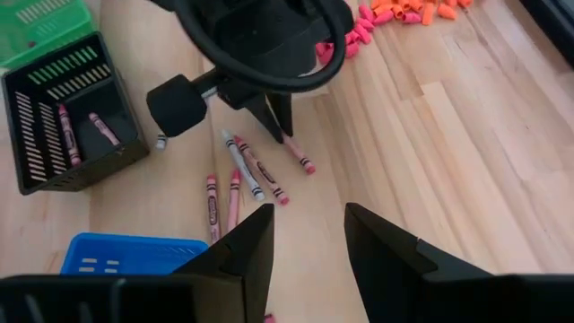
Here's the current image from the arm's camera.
### Suppose you trimmed away the left half of the picture. Would most of the blue basket near (102, 254) remain?
no

### Splitting the photo into two halves along a vertical line through the gripper, is the magenta crayon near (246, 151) missing from the left or right part?
right

### Seen from the wrist camera, if the gripper carried a box over to the magenta crayon, which way would the gripper move, left or right?
left

